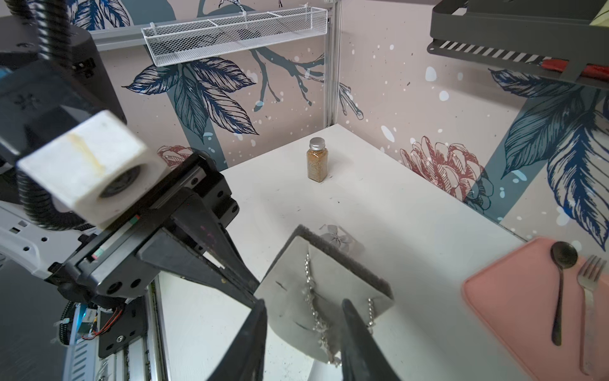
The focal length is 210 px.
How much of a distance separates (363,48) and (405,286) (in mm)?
639

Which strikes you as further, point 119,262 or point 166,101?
point 166,101

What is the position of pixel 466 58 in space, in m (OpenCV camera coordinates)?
(0.263, -0.195, 0.343)

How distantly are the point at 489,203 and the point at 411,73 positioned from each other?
1.212 ft

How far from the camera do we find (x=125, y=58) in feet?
1.61

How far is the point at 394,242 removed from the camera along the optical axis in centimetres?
48.7

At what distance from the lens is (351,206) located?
56.8cm

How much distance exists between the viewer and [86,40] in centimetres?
14.0

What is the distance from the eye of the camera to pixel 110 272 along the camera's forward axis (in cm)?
12.1

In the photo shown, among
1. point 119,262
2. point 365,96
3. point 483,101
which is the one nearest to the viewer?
point 119,262

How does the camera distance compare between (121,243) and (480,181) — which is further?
(480,181)

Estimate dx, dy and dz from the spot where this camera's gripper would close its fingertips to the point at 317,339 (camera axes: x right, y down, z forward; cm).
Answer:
(0.8, 3.7, 3.7)

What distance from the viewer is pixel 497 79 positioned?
1.448ft

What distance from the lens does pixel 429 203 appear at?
0.56 metres

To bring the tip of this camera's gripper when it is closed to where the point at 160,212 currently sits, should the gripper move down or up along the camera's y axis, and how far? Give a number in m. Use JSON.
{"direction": "up", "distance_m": 0.036}

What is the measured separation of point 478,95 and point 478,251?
0.32 m

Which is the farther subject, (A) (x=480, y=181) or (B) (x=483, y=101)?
(A) (x=480, y=181)

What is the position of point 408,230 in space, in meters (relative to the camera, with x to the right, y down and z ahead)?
(0.250, 0.093, 0.506)

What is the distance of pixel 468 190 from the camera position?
56.5 cm

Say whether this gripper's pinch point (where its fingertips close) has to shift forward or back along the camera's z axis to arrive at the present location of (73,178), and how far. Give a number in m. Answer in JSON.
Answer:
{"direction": "back", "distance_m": 0.025}

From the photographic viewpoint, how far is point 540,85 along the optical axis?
0.39m

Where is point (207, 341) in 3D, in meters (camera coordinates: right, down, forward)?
(-0.167, 0.251, 0.374)

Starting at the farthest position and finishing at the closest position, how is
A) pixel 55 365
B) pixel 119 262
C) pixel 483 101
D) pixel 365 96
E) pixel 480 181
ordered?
pixel 365 96 > pixel 480 181 > pixel 483 101 > pixel 55 365 > pixel 119 262

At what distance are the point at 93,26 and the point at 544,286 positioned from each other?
1.01 metres

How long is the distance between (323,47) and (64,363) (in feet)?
3.12

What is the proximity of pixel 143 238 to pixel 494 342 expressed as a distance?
509mm

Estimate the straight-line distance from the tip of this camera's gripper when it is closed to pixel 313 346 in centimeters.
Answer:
6.0
